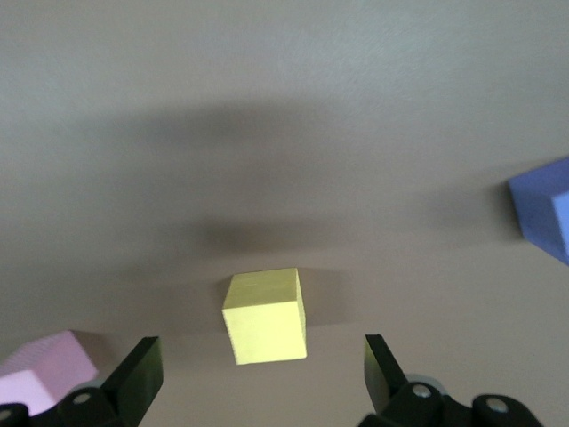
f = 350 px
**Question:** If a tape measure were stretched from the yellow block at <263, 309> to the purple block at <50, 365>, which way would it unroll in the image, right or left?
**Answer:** Left.

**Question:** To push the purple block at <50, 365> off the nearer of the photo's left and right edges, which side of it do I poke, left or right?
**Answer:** Right.

